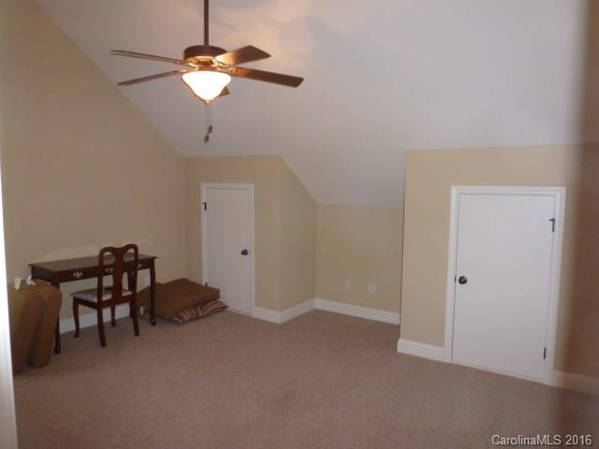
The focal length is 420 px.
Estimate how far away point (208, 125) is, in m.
2.70
